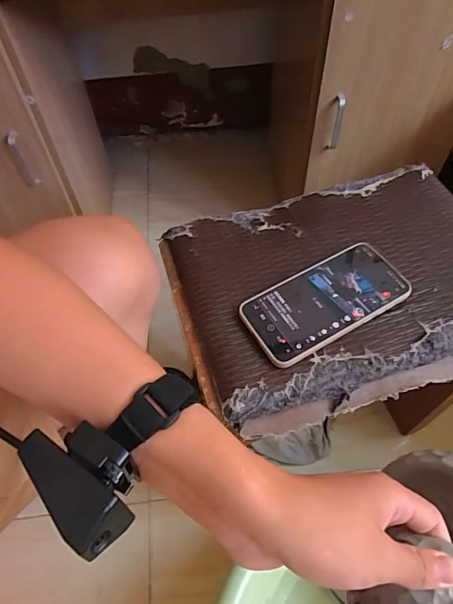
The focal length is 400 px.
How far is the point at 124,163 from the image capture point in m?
1.341

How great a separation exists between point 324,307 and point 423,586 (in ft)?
0.761

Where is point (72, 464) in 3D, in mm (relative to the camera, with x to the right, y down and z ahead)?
(-81, 85, 211)

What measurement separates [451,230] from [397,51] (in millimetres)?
391

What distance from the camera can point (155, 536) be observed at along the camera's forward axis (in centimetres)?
66.8

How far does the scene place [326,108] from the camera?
741 mm

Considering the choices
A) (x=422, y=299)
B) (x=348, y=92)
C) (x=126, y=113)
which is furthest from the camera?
(x=126, y=113)

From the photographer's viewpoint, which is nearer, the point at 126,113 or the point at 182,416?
the point at 182,416

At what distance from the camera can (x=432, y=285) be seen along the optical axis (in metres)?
0.422

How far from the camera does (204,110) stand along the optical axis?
1.325 m

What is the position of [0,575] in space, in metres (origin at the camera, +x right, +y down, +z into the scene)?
(-0.363, 0.438, 0.645)

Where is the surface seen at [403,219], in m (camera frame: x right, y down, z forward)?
(0.211, -0.099, 0.480)

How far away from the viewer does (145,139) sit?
1.339 metres

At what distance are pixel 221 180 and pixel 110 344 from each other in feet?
3.577

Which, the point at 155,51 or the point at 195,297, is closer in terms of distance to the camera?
the point at 195,297

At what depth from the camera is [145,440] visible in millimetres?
224

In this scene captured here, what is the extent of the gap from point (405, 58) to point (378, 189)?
0.331 m

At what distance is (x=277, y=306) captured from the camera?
402mm

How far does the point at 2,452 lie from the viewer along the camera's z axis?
33.4cm

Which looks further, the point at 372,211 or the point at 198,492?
the point at 372,211

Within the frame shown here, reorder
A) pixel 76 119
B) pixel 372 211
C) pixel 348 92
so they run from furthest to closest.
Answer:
pixel 76 119
pixel 348 92
pixel 372 211

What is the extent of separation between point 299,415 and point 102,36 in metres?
1.120

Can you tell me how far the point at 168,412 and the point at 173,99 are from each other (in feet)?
4.208
